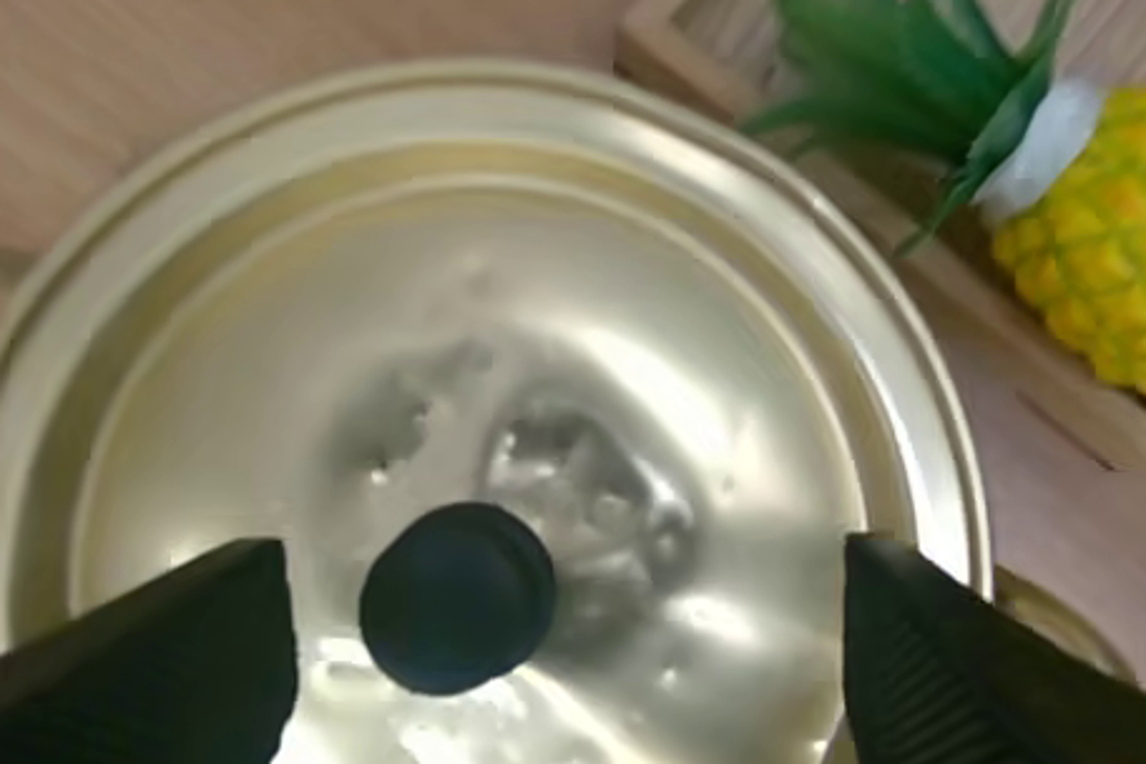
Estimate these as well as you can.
For the lid to come early in a sideways sweep across the picture, which side should the sweep start on, right or left?
Answer: left
For the shortest reach from an image edge to the lid, should the arm enter from the left or right edge?
Answer: left
Once the picture is rotated 180 degrees, which would have the larger top-origin y pixel value, the lid or the dark round knob?
Answer: the lid
